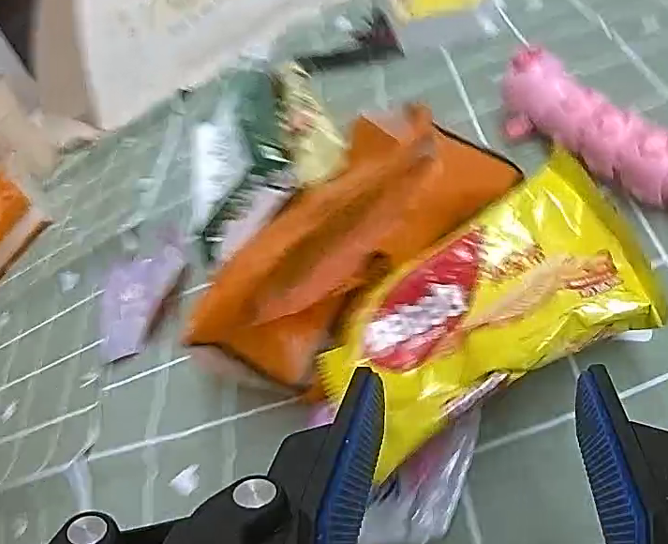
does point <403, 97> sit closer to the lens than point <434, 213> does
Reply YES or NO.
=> NO
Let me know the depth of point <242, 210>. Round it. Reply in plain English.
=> The camera is 0.30 metres from point <242, 210>.
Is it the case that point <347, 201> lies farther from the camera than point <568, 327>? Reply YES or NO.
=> YES
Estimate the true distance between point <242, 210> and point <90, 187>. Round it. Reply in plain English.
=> They're about 0.31 metres apart.
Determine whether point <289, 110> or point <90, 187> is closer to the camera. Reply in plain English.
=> Point <289, 110>, by the look of it.
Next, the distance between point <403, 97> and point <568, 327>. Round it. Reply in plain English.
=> roughly 0.23 metres
